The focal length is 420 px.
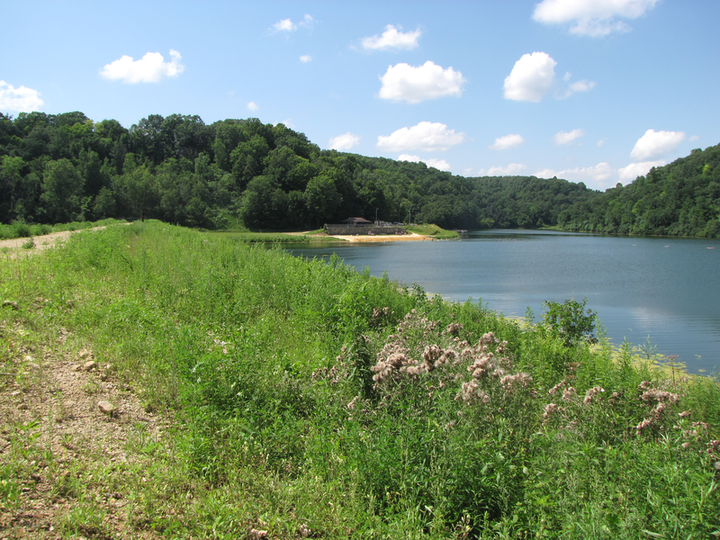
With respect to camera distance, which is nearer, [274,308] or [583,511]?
[583,511]

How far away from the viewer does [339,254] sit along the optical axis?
44.2 meters

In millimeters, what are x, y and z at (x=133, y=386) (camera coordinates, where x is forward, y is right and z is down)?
(4551, -2431, 1252)

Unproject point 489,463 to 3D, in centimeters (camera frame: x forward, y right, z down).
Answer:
(288, 88, 132)

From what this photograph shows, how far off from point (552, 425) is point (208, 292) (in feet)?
20.4

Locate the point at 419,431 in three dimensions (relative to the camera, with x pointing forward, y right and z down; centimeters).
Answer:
(321, 45, 123)

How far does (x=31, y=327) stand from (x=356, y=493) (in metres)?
5.03

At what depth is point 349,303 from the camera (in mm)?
6934

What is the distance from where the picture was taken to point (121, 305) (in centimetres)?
618

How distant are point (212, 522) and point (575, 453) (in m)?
2.58

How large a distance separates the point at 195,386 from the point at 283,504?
1470mm

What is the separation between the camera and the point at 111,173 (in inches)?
2746

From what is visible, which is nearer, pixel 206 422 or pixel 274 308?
pixel 206 422

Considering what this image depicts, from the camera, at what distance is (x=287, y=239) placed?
2576 inches

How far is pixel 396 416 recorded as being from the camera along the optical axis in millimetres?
3916

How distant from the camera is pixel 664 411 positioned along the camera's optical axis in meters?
3.70

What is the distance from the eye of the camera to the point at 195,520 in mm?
2773

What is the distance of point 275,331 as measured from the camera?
22.2ft

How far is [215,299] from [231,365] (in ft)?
12.4

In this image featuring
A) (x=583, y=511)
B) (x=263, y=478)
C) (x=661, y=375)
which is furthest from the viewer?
(x=661, y=375)

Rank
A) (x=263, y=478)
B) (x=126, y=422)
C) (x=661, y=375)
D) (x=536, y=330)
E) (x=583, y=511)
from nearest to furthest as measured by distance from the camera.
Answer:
(x=583, y=511)
(x=263, y=478)
(x=126, y=422)
(x=661, y=375)
(x=536, y=330)

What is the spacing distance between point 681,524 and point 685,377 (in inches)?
266
